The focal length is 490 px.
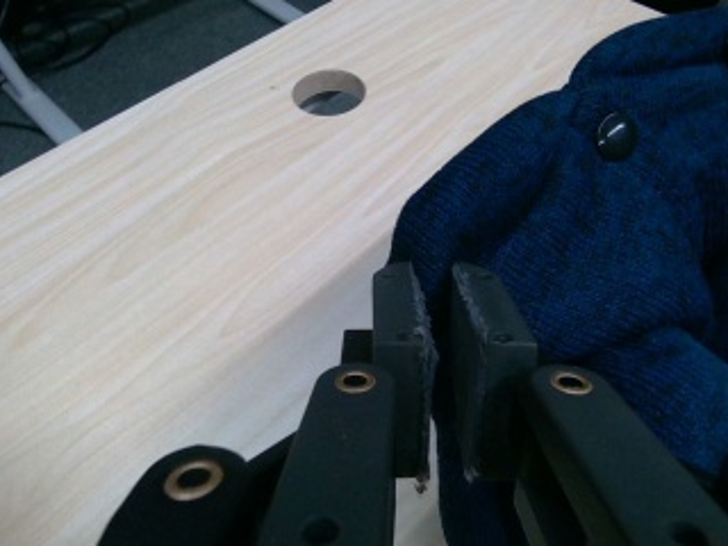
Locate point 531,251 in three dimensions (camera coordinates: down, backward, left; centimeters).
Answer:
(-0.4, -9.3, -3.2)

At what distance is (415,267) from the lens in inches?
3.79

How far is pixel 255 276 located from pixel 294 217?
0.138ft

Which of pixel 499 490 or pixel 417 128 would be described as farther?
pixel 417 128

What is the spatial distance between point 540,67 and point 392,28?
116 millimetres

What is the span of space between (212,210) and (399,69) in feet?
0.550

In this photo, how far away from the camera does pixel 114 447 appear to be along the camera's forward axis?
0.212 m

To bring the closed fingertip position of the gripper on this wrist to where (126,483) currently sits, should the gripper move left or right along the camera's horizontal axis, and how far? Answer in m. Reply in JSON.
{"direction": "left", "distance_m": 0.113}

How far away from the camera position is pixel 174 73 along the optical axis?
5.012 feet

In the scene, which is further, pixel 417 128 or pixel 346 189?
pixel 417 128

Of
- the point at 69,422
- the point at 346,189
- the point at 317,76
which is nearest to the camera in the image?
the point at 69,422

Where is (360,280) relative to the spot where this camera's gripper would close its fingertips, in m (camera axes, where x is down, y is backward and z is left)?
(-0.002, -0.140, 0.017)

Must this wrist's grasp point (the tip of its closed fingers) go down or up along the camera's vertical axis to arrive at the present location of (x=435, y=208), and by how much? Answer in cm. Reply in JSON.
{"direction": "up", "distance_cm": 1.9}

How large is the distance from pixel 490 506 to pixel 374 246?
0.590ft

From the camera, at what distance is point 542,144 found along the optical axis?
9.5 centimetres

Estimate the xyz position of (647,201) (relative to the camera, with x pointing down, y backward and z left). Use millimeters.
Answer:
(-15, -100, -59)

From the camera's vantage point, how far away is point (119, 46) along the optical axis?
1.615 meters

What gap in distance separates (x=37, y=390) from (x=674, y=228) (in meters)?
0.255

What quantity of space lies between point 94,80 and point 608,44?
1745 millimetres

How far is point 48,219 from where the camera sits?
0.928 feet

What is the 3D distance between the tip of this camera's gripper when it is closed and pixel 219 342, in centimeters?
15.3

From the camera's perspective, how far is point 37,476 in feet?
0.680

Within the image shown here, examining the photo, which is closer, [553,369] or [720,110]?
[553,369]

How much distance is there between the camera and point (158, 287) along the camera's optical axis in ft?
0.835

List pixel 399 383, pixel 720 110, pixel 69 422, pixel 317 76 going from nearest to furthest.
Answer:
pixel 399 383
pixel 720 110
pixel 69 422
pixel 317 76

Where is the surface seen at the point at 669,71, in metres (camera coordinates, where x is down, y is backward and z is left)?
(-0.055, -0.129, -0.083)

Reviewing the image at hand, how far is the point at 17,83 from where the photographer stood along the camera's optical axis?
1.464 m
